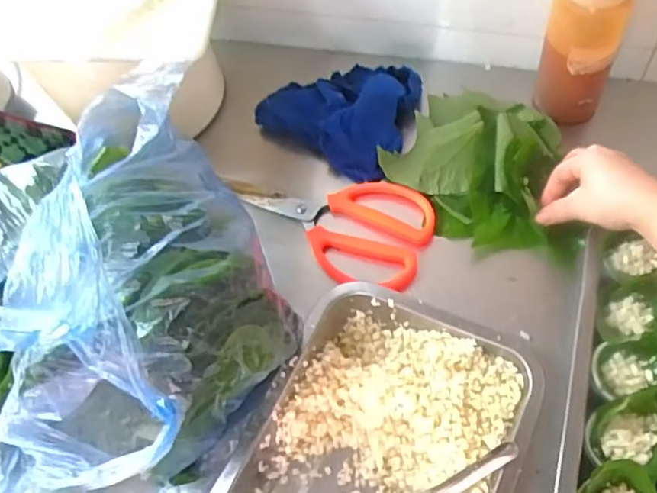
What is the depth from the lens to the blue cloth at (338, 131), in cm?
60.4
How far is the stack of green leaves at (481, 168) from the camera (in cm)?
56.2
